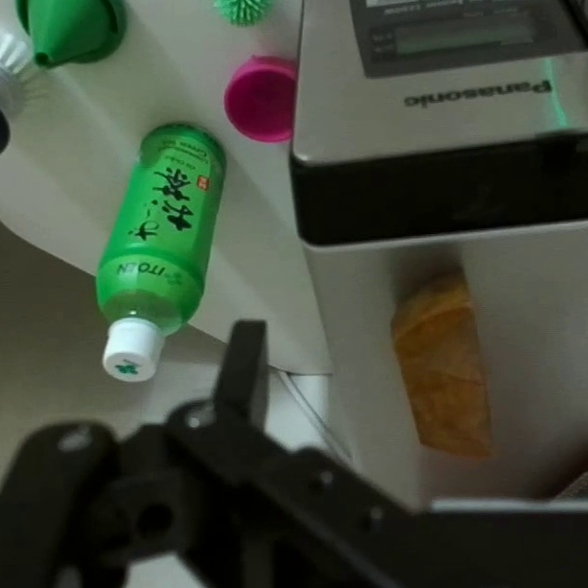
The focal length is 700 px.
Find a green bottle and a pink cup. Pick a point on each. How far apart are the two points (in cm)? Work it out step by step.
Green bottle: pixel (155, 254), depth ≈ 43.6 cm
Pink cup: pixel (258, 101), depth ≈ 48.5 cm
Difference in the image plane ≈ 12.2 cm
Depth difference = 48.5 − 43.6 = 4.9 cm
Straight-line distance = √(difference in the image plane² + depth difference²) = √(12.2² + 4.9²) = 13.1 cm
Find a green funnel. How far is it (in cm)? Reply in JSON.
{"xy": [70, 5], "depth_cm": 44.1}
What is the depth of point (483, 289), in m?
0.209
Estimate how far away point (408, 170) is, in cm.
18.5
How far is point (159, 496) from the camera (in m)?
0.113
